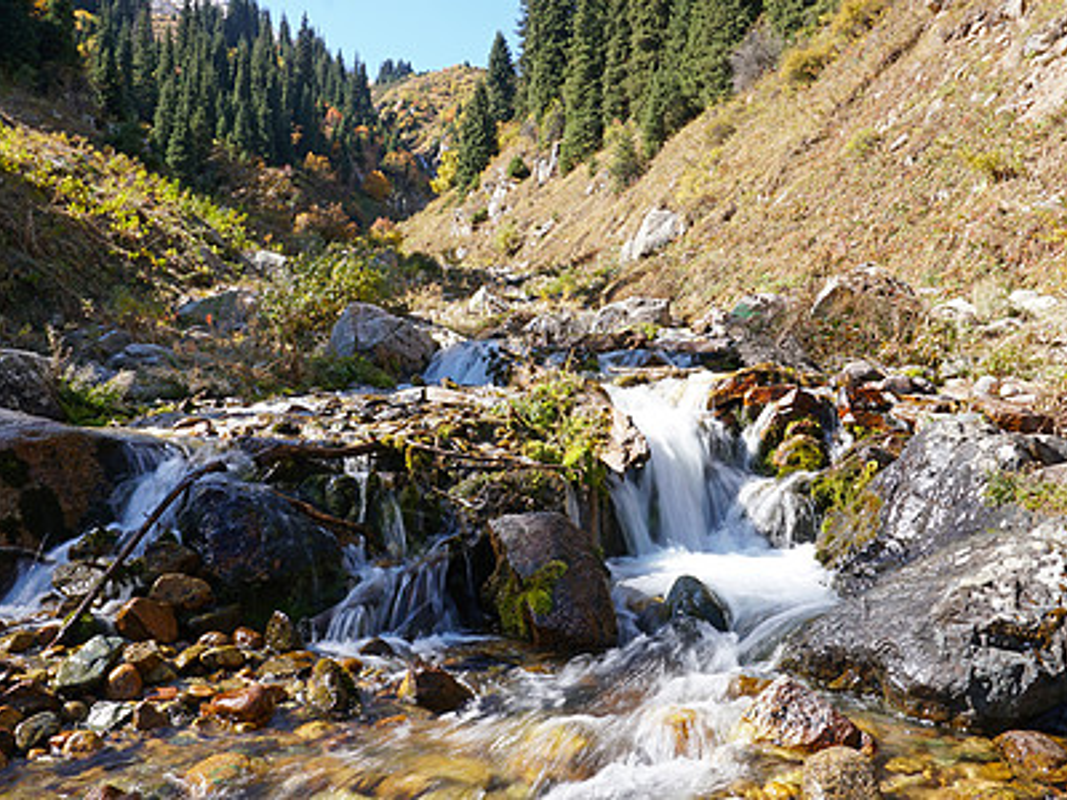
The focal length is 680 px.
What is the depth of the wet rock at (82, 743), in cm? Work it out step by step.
Edges: (61, 749), (102, 738)
Actual size ≈ 20.8 cm
Size in pixels = √((102 - 61)² + (749 - 738)²) = 42 px
Depth = focal length · actual size / size in pixels = 680 · 20.8 / 42 = 336.8 cm
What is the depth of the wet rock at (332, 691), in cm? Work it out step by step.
Edges: (331, 658), (331, 716)
Actual size ≈ 33.5 cm
Size in pixels = 716 - 658 = 58 px
Depth = focal length · actual size / size in pixels = 680 · 33.5 / 58 = 392.8 cm
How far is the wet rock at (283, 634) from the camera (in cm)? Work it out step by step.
Edges: (278, 610), (278, 653)
Actual size ≈ 28.3 cm
Size in pixels = 653 - 610 = 43 px
Depth = focal length · actual size / size in pixels = 680 · 28.3 / 43 = 447.5 cm
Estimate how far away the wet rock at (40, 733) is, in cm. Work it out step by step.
Edges: (14, 742), (61, 720)
Actual size ≈ 25.3 cm
Size in pixels = √((61 - 14)² + (742 - 720)²) = 52 px
Depth = focal length · actual size / size in pixels = 680 · 25.3 / 52 = 330.8 cm
